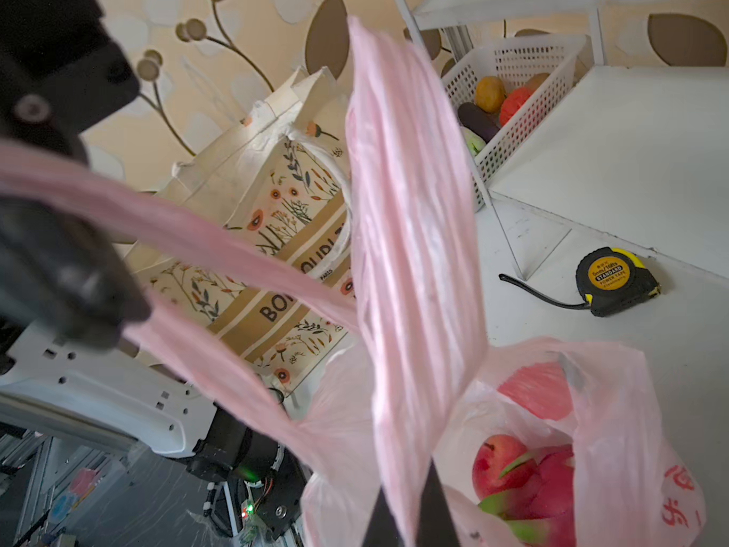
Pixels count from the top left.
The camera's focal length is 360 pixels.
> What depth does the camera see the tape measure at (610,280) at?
36.5 centimetres.
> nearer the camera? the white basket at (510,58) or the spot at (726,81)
The spot at (726,81).
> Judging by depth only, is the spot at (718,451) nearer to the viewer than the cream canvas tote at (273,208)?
Yes.
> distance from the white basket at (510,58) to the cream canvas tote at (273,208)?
55.6 centimetres.
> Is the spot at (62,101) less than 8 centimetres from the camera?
No.
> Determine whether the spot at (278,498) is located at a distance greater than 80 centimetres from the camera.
No.
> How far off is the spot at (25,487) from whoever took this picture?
92.9 centimetres.
